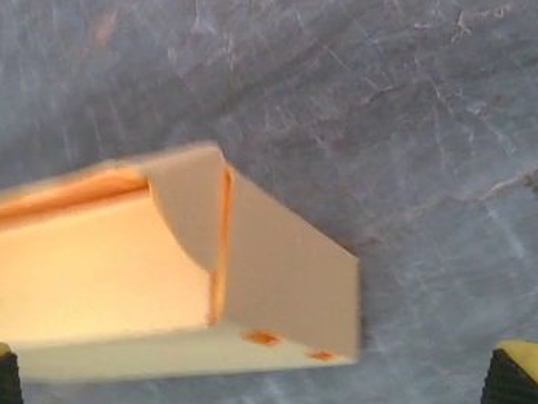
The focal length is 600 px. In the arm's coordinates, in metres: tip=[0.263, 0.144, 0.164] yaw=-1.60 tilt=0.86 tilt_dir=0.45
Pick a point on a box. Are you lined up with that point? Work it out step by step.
Box: pixel (134, 270)
Going straight down, the gripper lands at: (444, 337)
Error right in the picture ≈ -0.058 m
Error up in the picture ≈ 0.019 m
Picture right, in the arm's axes = (cos(yaw), sin(yaw)) = (cos(-1.60), sin(-1.60)) = (-0.029, -1.000)
Picture up, in the arm's axes = (-sin(yaw), cos(yaw)) = (1.000, -0.029)
Move = error right × picture right + error up × picture up = -0.058 × (-0.029, -1.000) + 0.019 × (1.000, -0.029) = (0.021, 0.057) m
Target = tip + move = (0.263, 0.144) + (0.021, 0.057) = (0.284, 0.201) m
Distance to move = √(0.021² + 0.057²) = 0.061 m
Lined up (within 0.02 m)? 0.061 ≥ 0.02, so no
